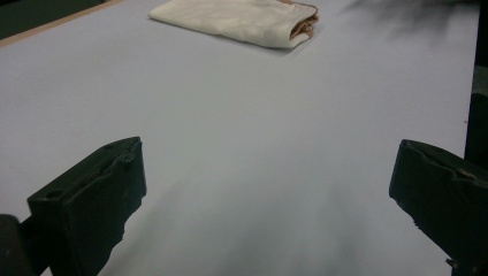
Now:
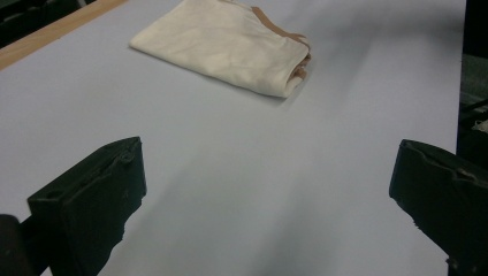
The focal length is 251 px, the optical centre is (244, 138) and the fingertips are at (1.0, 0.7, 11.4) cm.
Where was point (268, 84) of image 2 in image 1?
[274, 34]
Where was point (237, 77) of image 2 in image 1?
[245, 31]
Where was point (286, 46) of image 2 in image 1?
[294, 10]
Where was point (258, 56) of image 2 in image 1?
[267, 18]
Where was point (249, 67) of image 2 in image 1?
[257, 25]
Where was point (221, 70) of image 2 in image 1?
[230, 28]
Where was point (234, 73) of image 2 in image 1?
[242, 28]
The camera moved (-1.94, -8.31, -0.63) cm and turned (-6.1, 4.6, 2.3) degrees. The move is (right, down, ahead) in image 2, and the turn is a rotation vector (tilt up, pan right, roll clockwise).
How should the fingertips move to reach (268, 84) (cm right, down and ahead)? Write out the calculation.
Same point in image 1: (274, 34)
Lens distortion: small
Without the rotation = (274, 34) rotated by (6.1, -4.6, -2.3) degrees = (250, 1)
Disparity in y = 1 − 84 = -83 px
Pixels from centre = 1 − 138 = -137 px
Depth = (focal length × move down − pixels from centre × move ahead) ÷ disparity = (251 × (-8.31) − (-137) × (-0.63)) ÷ (-83) = (-2085.81 − 86.31) ÷ (-83) = -2172.12 ÷ (-83) = 26.2 cm
Right of the camera = (x − centre x) × depth ÷ focal length = (268 − 244) × 26.2 ÷ 251 = 2.5 cm
Down from the camera = (y − centre y) × depth ÷ focal length = (84 − 138) × 26.2 ÷ 251 = -5.6 cm
From the fingertips = (right, down, depth) − fingertips = (2.5, -5.6, 26.2) − (1.0, 0.7, 11.4) = (1.5, -6.3, 14.8) cm
Between the fingers? no
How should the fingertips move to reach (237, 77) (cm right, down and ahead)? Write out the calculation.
Same point in image 1: (245, 31)
Lens distortion: small
Without the rotation = (245, 31) rotated by (6.1, -4.6, -2.3) degrees = (219, -2)
Disparity in y = -2 − 77 = -79 px
Pixels from centre = -2 − 138 = -140 px
Depth = (focal length × move down − pixels from centre × move ahead) ÷ disparity = (251 × (-8.31) − (-140) × (-0.63)) ÷ (-79) = (-2085.81 − 88.2) ÷ (-79) = -2174.01 ÷ (-79) = 27.5 cm
Right of the camera = (x − centre x) × depth ÷ focal length = (237 − 244) × 27.5 ÷ 251 = -0.8 cm
Down from the camera = (y − centre y) × depth ÷ focal length = (77 − 138) × 27.5 ÷ 251 = -6.7 cm
From the fingertips = (right, down, depth) − fingertips = (-0.8, -6.7, 27.5) − (1.0, 0.7, 11.4) = (-1.8, -7.4, 16.1) cm
Between the fingers? no
